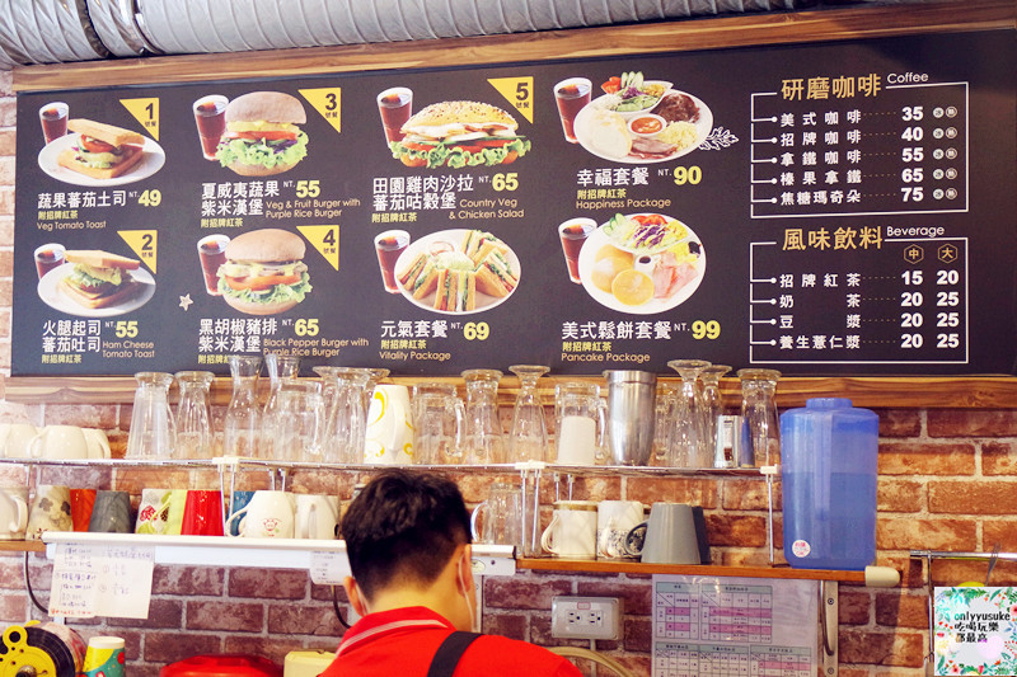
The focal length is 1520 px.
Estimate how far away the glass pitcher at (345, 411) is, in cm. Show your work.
Endpoints: (349, 368), (342, 464)
Actual size ≈ 17.1 cm
Size in the image = √((349 − 342)² + (464 − 368)²) = 96 px
Distance from the camera = focal length × actual size / size in the image = 1520 × 17.1 / 96 = 270.8 cm
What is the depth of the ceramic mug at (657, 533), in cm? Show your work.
Endpoints: (623, 541), (698, 542)
Actual size ≈ 12.4 cm
Size in the image = √((698 − 623)² + (542 − 541)²) = 75 px
Distance from the camera = focal length × actual size / size in the image = 1520 × 12.4 / 75 = 251.3 cm
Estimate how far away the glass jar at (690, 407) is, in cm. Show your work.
Endpoints: (690, 359), (690, 468)
Actual size ≈ 18.1 cm
Size in the image = 468 − 359 = 109 px
Distance from the camera = focal length × actual size / size in the image = 1520 × 18.1 / 109 = 252.4 cm
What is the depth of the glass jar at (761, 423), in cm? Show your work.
Endpoints: (758, 368), (759, 467)
Actual size ≈ 16.3 cm
Size in the image = √((759 − 758)² + (467 − 368)²) = 99 px
Distance from the camera = focal length × actual size / size in the image = 1520 × 16.3 / 99 = 250.3 cm
